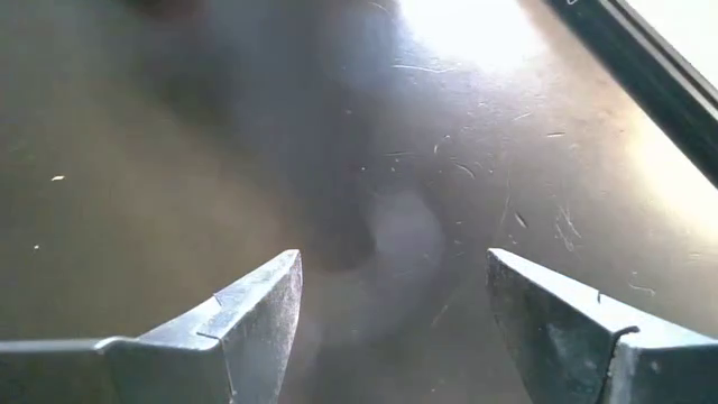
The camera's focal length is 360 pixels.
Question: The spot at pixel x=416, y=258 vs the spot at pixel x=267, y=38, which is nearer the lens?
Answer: spot at pixel x=416, y=258

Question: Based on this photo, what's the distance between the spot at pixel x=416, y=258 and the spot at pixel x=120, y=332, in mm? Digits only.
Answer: 171

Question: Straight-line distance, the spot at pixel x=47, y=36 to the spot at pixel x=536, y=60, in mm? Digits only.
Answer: 362

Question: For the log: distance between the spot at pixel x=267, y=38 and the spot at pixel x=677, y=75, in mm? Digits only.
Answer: 299

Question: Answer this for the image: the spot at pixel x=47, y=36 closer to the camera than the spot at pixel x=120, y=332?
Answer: No.

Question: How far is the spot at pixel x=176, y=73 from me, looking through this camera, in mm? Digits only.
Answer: 255

